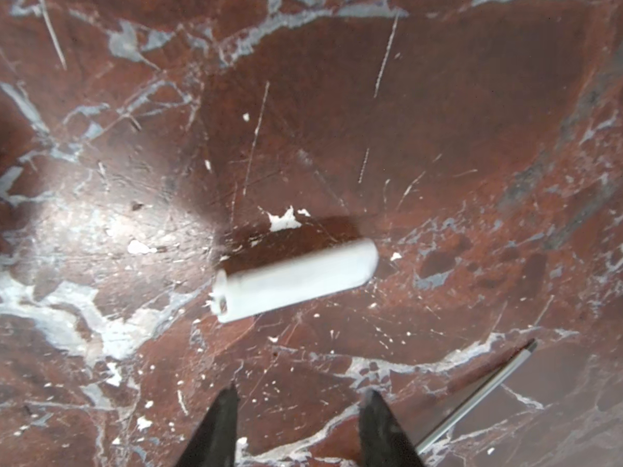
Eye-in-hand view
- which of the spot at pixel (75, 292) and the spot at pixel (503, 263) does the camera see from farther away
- the spot at pixel (503, 263)
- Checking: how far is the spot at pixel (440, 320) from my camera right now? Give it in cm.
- 17.8cm
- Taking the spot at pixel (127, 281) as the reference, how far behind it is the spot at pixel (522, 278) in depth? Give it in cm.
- 5.7cm
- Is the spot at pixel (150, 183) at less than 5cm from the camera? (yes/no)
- no
